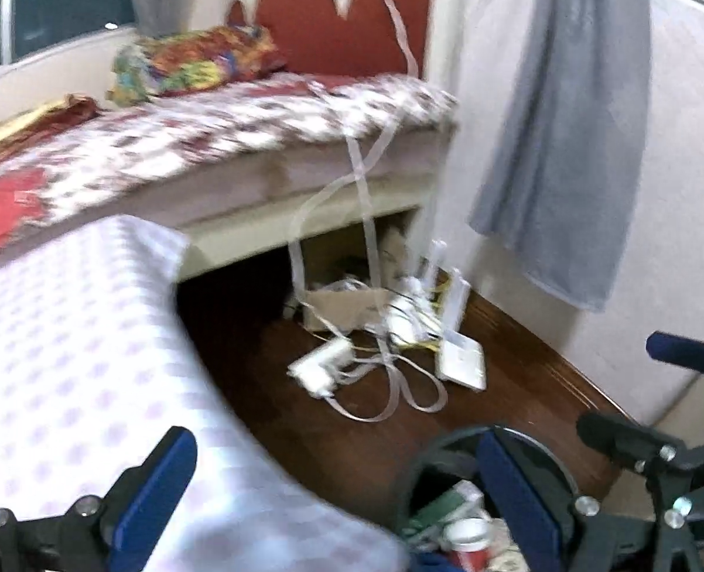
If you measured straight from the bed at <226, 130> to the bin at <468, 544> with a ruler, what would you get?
Roughly 696 millimeters.
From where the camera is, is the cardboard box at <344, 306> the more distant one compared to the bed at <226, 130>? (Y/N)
Y
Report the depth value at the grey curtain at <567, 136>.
The depth is 449 millimeters.
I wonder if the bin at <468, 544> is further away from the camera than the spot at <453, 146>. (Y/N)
N
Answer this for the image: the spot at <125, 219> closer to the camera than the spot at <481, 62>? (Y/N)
Y
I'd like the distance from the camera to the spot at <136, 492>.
Roughly 64 millimeters.
